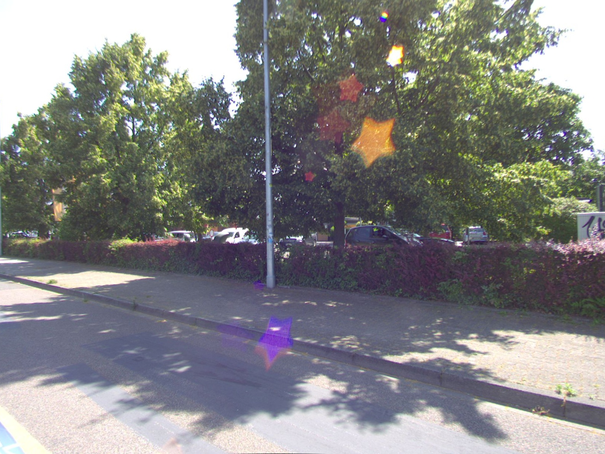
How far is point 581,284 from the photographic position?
591 cm

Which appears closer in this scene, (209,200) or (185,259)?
(209,200)

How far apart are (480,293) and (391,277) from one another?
1608 mm

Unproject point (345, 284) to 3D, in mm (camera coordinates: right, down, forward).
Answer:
(916, 1196, 8192)

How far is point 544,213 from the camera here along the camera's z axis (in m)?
8.98

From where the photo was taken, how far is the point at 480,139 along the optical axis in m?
7.49

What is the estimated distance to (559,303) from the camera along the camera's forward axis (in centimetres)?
607

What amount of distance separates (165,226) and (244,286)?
917 centimetres

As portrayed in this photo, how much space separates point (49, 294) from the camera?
9.84 meters

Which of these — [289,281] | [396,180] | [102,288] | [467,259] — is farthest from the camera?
[102,288]

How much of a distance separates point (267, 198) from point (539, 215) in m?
6.49

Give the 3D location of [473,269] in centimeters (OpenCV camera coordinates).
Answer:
(295, 71, 671)

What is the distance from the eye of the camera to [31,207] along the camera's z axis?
24.3 meters

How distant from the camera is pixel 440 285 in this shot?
7074 mm

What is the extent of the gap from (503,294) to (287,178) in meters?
5.91

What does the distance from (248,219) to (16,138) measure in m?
22.6

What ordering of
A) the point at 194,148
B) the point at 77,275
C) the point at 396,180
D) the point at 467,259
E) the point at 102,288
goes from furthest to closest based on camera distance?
the point at 77,275 > the point at 194,148 > the point at 102,288 > the point at 396,180 > the point at 467,259

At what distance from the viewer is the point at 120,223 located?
1583cm

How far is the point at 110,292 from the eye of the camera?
30.2 feet

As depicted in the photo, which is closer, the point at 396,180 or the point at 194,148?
the point at 396,180

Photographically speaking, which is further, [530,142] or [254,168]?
[254,168]

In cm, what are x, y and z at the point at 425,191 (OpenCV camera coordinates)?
(236, -66, 738)

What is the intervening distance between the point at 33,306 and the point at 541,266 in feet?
32.5
